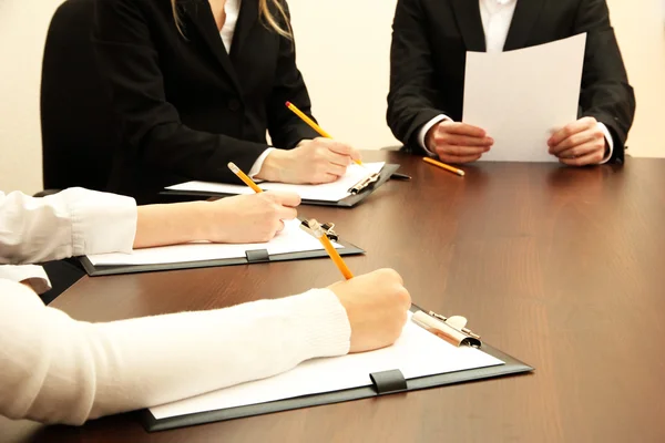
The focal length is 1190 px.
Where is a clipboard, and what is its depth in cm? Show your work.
Position in the image: (350, 394)
Edges: (144, 424), (527, 364)
Size in pixels = √((527 - 144)² + (424 - 364)²) = 388 px
True size ≈ 34.7 cm
Depth = focal length × true size / size in pixels = 1190 × 34.7 / 388 = 106.4 cm
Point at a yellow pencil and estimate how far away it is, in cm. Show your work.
Position in the image: (311, 123)
Edges: (286, 102), (361, 164)
Size in pixels = √((361 - 286)² + (164 - 102)²) = 97 px
True size ≈ 16.0 cm
Depth = focal length × true size / size in pixels = 1190 × 16.0 / 97 = 196.3 cm
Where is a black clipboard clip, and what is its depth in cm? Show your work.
Position in the image: (448, 328)
Edges: (413, 313), (481, 342)
Size in pixels = √((481 - 413)² + (342 - 313)²) = 74 px
True size ≈ 7.2 cm
Depth = focal length × true size / size in pixels = 1190 × 7.2 / 74 = 115.8 cm
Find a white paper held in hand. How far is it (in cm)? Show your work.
Position in the image: (524, 96)
Edges: (481, 160), (585, 34)
Size in pixels = √((585 - 481)² + (160 - 34)²) = 163 px
True size ≈ 27.7 cm
Depth = focal length × true size / size in pixels = 1190 × 27.7 / 163 = 202.2 cm
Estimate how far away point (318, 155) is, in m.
1.83
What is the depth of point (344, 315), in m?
1.14
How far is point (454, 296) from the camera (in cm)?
127.7
